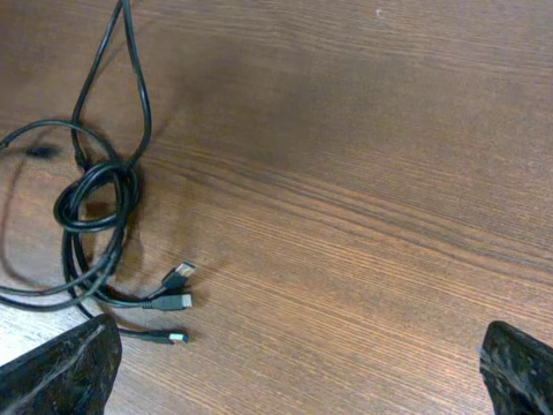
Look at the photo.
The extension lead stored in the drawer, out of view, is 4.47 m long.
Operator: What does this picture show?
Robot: It shows a looped black cable with several plugs at its end lying on a brown wood-grain surface, with dark gripper fingers at the lower corners.
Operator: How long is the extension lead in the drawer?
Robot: 4.47 m
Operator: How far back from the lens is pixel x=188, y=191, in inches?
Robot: Approximately 14.5 in.
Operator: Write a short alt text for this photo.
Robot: A tangled black cable with several connectors rests on a wooden surface.
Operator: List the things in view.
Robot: Black cable, plugs, wood-grain surface, gripper fingers
